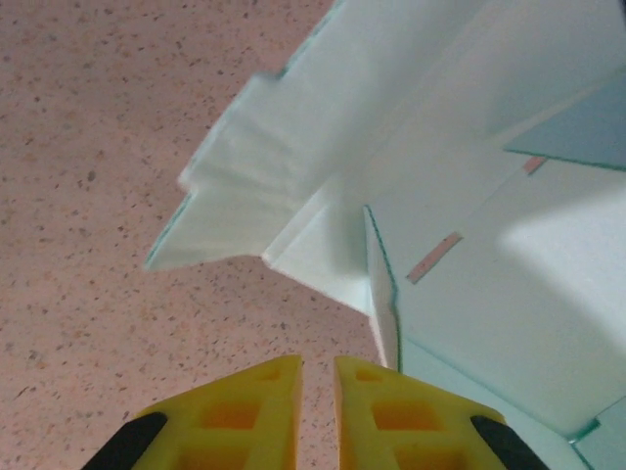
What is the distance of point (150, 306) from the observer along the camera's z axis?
20.4 centimetres

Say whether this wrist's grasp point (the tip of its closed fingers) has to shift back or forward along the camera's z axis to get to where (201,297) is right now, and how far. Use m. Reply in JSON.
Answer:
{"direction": "forward", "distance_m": 0.123}

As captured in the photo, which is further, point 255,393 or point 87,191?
point 87,191

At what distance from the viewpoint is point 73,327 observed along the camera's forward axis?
0.187 meters

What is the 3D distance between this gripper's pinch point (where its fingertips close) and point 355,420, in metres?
0.032

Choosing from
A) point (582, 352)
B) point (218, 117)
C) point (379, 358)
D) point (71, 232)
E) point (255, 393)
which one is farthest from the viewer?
point (379, 358)

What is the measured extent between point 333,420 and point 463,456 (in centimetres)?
22.4

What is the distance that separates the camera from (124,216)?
0.198m

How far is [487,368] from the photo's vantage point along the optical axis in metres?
0.163

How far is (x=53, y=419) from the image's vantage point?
18.3cm

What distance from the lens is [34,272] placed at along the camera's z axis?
17.9 centimetres

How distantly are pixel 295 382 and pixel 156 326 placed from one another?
0.154m

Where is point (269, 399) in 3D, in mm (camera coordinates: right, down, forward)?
(-8, 30, 69)

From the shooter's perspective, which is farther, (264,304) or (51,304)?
(264,304)

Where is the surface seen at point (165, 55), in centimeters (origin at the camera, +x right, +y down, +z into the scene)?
(-8.1, -9.8, 20.7)

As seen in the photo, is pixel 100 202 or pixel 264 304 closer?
pixel 100 202

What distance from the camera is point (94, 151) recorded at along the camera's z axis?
191 millimetres

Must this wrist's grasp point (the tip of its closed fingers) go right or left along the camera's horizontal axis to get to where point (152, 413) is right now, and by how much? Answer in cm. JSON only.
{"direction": "left", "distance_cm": 2.8}

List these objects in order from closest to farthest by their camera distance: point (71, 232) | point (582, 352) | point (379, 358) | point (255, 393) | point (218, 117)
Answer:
point (255, 393) → point (582, 352) → point (71, 232) → point (218, 117) → point (379, 358)

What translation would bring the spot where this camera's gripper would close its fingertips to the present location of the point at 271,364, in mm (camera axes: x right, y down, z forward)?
(-10, -6, -10)

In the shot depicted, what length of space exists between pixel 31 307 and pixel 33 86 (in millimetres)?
105

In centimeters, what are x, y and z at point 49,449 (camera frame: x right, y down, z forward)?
(-12.7, 10.4, 18.2)

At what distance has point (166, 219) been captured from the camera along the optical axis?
0.208 m

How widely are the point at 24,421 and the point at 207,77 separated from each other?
7.77 inches

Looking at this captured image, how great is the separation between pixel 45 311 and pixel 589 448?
0.266m

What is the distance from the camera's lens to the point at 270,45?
23.6 cm
